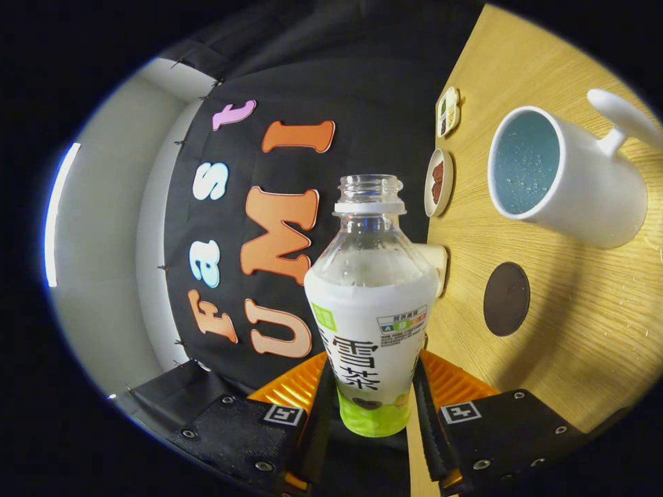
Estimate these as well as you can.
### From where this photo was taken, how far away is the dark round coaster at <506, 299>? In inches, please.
About 7.0 inches

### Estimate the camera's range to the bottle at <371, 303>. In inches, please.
About 2.9 inches

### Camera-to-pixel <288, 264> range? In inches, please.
About 29.7 inches

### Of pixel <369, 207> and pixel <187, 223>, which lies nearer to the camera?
Pixel <369, 207>

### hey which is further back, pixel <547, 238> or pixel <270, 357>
Pixel <270, 357>

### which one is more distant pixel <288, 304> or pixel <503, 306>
Pixel <288, 304>

